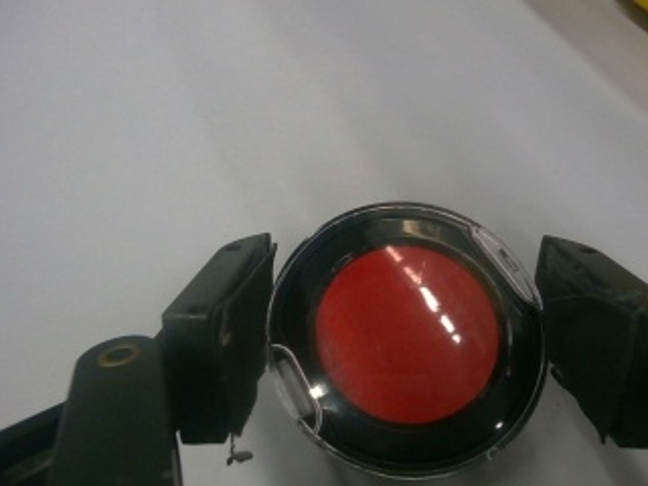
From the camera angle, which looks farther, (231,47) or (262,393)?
(231,47)

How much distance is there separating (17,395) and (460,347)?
4.74 inches

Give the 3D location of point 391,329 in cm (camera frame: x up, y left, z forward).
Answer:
(-1.6, -1.2, 7.9)

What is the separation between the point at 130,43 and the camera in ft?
0.620

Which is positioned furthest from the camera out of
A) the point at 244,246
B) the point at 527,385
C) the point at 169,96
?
the point at 169,96

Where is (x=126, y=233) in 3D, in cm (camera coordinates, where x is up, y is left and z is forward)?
(0.3, 6.3, 14.7)

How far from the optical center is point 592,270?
0.074m

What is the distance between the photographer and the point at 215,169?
15.6 cm

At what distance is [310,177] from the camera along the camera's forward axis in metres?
0.151

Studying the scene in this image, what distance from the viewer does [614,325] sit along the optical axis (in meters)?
0.065

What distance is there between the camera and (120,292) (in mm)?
138

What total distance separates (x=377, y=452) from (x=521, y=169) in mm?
113

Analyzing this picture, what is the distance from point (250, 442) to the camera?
0.115m

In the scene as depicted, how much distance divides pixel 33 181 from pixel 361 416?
14.6 centimetres

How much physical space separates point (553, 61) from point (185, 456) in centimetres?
18.5

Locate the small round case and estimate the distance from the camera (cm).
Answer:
[408,339], 7.8 cm

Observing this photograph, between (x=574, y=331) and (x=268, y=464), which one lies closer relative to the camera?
(x=574, y=331)

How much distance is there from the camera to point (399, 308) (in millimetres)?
81
